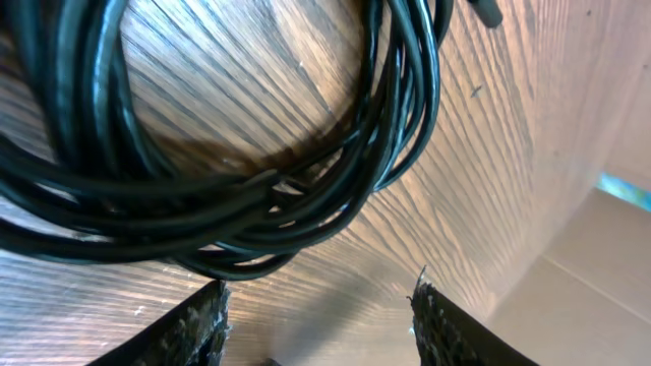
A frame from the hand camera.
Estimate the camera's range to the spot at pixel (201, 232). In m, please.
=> 0.096 m
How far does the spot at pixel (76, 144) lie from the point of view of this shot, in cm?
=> 7.9 cm
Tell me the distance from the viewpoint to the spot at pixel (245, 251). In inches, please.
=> 4.4 in
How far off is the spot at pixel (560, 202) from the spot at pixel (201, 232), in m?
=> 0.670 m
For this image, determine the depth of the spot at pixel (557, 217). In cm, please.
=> 64.2 cm
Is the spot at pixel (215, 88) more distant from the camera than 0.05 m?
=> yes
